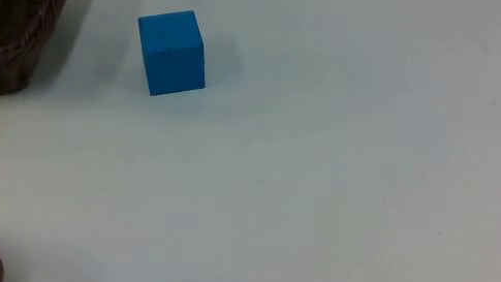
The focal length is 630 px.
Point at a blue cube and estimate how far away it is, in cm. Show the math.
Pixel: (171, 43)
Edges: (168, 13), (178, 91)
Apparent span = sqrt((178 - 168)^2 + (91 - 13)^2) = 79 px
True span: about 6.6 cm
Depth = focal length * true span / apparent span = 630 * 6.6 / 79 = 52.6 cm
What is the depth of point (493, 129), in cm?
51.7
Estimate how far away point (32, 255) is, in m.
0.445
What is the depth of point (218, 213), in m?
0.466
